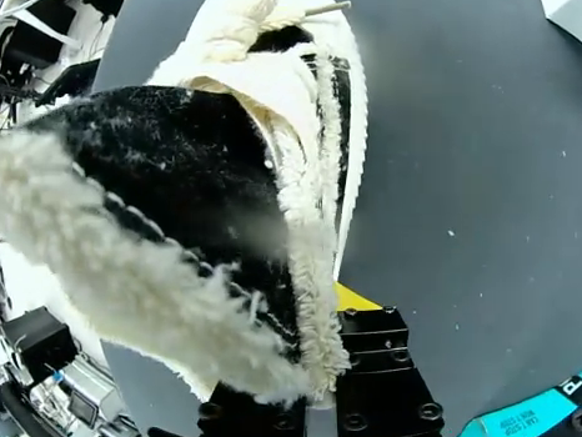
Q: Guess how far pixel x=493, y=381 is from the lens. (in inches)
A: roughly 5.9 inches
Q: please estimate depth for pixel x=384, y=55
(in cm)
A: roughly 12.8 centimeters
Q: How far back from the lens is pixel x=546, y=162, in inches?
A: roughly 4.6 inches
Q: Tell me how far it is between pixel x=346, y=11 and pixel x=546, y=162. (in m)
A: roughly 0.177 meters
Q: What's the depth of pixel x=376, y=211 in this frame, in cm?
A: roughly 14.4 centimeters
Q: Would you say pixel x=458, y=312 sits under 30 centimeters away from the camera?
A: yes
